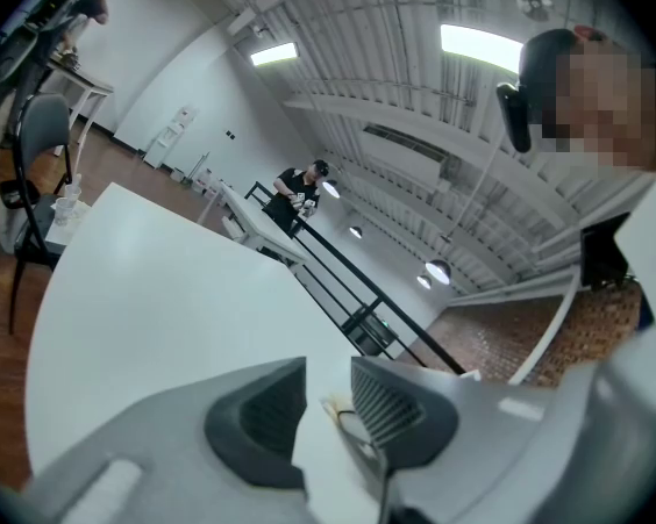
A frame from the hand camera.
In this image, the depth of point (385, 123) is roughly 176.0 cm.
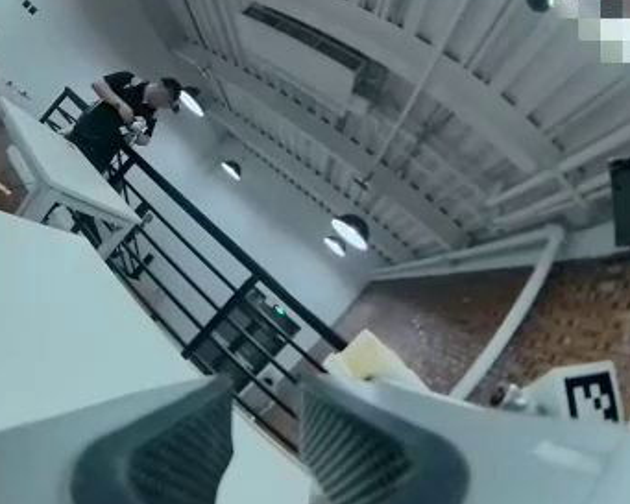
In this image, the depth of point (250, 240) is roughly 446.3 cm.
